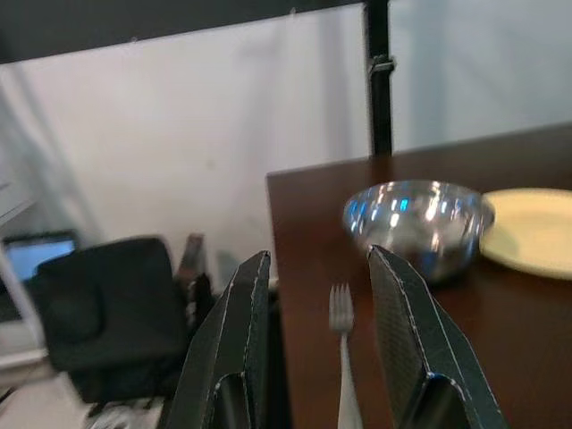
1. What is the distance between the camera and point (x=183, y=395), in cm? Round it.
6 centimeters
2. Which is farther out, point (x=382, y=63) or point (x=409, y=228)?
point (x=382, y=63)
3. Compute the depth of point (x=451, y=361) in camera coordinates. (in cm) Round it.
7 centimeters
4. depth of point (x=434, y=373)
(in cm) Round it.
6 centimeters
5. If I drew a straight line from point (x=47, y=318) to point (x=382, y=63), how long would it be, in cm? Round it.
109 centimeters
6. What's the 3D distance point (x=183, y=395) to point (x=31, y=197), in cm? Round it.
129 centimeters
